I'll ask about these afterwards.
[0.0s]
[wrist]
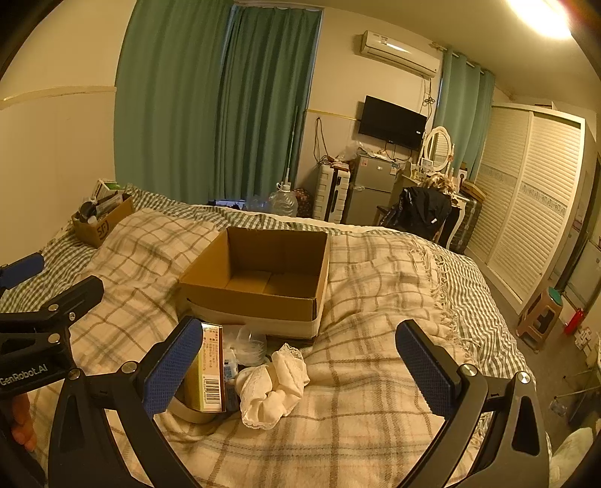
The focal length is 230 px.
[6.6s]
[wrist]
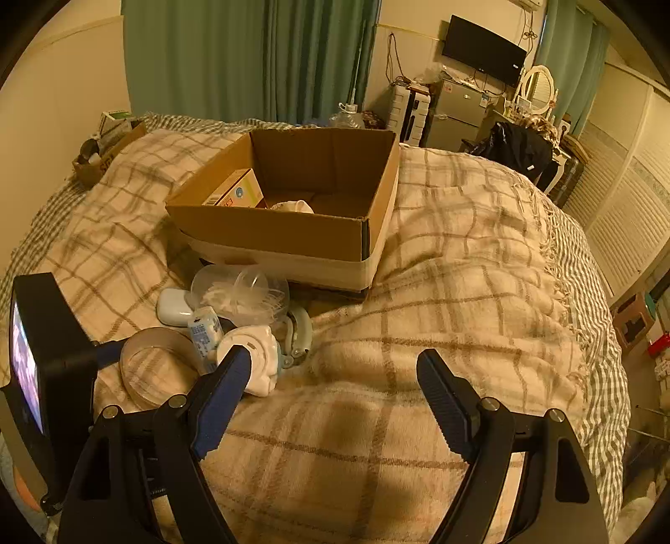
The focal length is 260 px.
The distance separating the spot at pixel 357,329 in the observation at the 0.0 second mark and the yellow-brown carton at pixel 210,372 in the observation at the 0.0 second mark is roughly 221 millimeters.
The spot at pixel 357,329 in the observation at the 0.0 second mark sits 336 millimeters from the camera.
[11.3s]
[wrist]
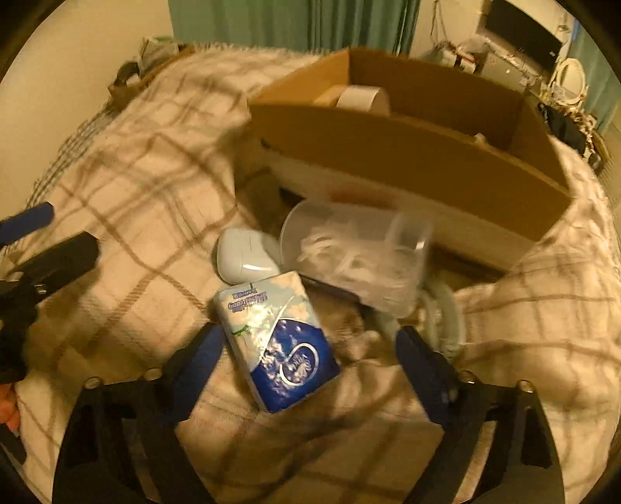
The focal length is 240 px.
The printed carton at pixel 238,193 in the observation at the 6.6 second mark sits 298 millimeters from the camera.
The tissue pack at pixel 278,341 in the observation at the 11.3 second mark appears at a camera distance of 119 millimeters.
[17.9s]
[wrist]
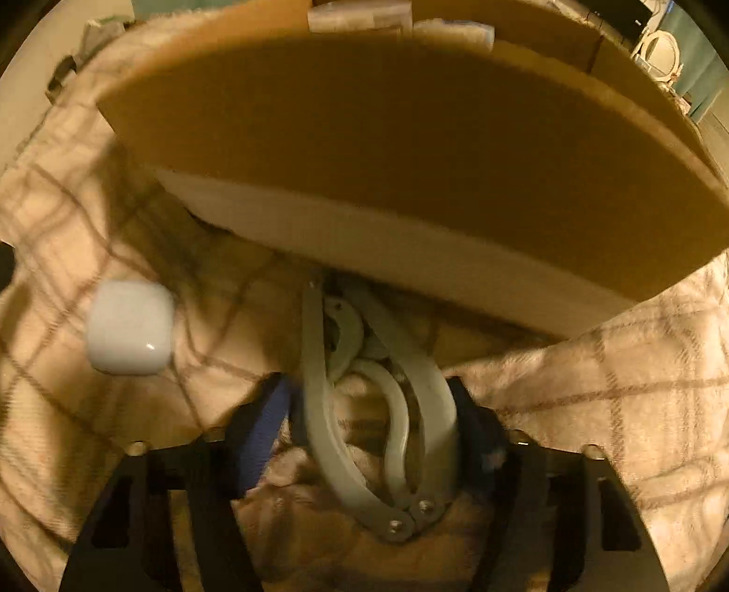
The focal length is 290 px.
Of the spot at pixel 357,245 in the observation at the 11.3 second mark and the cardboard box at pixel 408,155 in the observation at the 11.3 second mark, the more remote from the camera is the spot at pixel 357,245 in the observation at the 11.3 second mark.
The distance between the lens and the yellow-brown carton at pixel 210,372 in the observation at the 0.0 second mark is 214 millimeters.
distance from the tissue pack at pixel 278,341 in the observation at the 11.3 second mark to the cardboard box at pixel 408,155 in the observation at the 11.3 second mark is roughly 121 millimeters
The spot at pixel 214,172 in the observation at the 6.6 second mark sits 285 millimeters from the camera.
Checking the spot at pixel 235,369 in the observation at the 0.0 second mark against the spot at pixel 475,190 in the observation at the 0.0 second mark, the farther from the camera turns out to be the spot at pixel 475,190 in the observation at the 0.0 second mark.
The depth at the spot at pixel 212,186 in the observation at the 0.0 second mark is 2382 millimeters.
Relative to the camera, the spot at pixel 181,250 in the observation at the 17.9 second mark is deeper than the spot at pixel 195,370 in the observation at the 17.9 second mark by 42 millimeters.
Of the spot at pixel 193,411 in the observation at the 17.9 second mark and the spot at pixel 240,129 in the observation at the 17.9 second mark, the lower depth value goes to the spot at pixel 240,129 in the observation at the 17.9 second mark.
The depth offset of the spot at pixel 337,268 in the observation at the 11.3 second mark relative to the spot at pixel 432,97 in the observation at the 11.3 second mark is -59 millimeters.
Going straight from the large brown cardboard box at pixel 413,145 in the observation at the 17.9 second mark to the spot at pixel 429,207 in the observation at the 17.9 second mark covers 17 millimeters.
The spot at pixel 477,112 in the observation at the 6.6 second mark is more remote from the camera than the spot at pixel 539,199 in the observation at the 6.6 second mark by 1110 millimeters.
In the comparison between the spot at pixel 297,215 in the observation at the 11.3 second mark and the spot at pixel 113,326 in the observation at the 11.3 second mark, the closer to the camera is the spot at pixel 113,326 in the observation at the 11.3 second mark.
